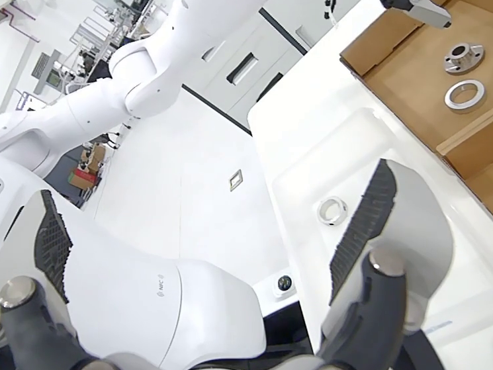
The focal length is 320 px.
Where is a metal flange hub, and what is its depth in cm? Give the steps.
Position in the image: (464, 58)
Edge pixels: (445, 59), (482, 59)
Size in pixels = 482 − 445 = 37 px
Real size ≈ 5.0 cm
Distance from the camera = focal length × real size ÷ size in pixels = 320 × 5.0 ÷ 37 = 43.2 cm
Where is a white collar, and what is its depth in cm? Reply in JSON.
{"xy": [332, 208], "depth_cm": 53.6}
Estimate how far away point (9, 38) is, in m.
5.54
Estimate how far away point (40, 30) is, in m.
5.64
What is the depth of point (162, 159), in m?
3.90
